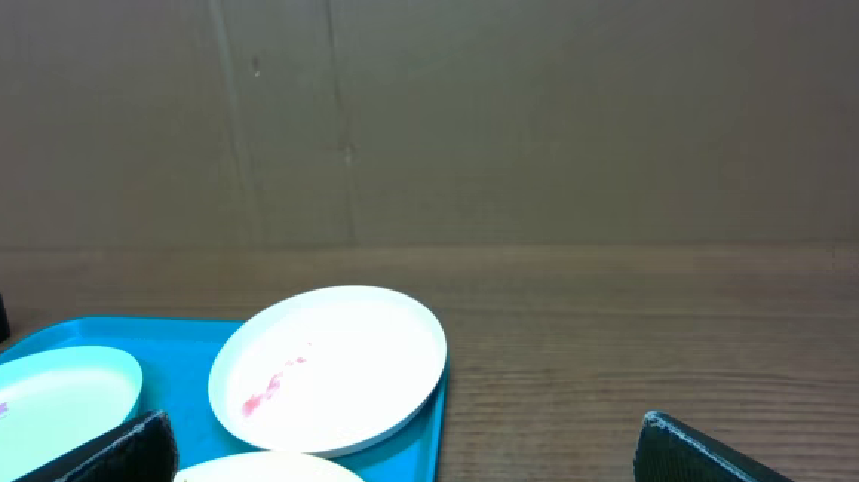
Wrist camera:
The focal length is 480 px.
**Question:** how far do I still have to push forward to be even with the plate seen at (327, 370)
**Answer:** 9.9 in ahead.

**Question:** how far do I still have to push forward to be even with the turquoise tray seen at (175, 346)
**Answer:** 12.3 in ahead.

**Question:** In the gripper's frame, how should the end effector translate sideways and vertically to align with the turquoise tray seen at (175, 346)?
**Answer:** It's 8.7 in to the left and 7.5 in down.

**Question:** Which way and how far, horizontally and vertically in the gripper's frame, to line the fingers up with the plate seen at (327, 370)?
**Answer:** Aligning the claw with the plate seen at (327, 370) in the gripper frame takes 2.5 in to the left and 6.7 in down.

